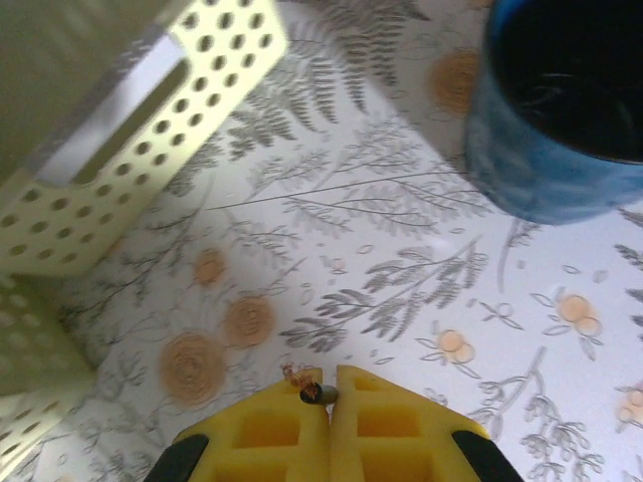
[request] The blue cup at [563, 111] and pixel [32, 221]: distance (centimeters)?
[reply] 25.0 centimetres
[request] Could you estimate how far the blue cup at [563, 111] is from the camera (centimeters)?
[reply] 19.1 centimetres
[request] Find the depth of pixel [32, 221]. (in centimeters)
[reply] 16.6 centimetres
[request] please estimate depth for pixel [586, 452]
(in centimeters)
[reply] 16.7 centimetres
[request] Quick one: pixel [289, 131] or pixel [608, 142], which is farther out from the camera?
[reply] Pixel [289, 131]
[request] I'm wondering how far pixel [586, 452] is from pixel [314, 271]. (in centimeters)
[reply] 14.6 centimetres
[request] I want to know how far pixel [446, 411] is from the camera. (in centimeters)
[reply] 7.0 centimetres
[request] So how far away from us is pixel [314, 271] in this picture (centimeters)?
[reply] 20.8 centimetres
